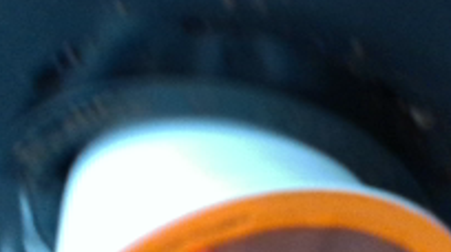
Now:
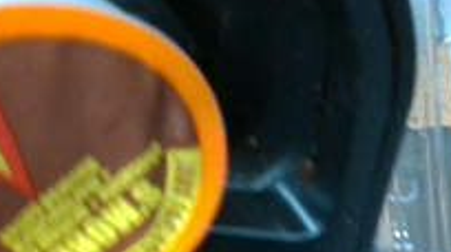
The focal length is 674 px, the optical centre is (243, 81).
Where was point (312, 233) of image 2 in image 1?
out of view
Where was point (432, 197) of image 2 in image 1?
out of view
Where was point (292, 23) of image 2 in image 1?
out of view
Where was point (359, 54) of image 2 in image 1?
out of view
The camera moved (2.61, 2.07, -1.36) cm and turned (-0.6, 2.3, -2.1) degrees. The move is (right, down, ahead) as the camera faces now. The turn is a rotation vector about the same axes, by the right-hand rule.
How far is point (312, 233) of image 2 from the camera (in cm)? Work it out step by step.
Match in image 1: out of view, so can't triangulate
Estimated depth: about 12.7 cm
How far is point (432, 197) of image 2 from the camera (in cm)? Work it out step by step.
Match in image 1: out of view, so can't triangulate
Estimated depth: about 28.3 cm
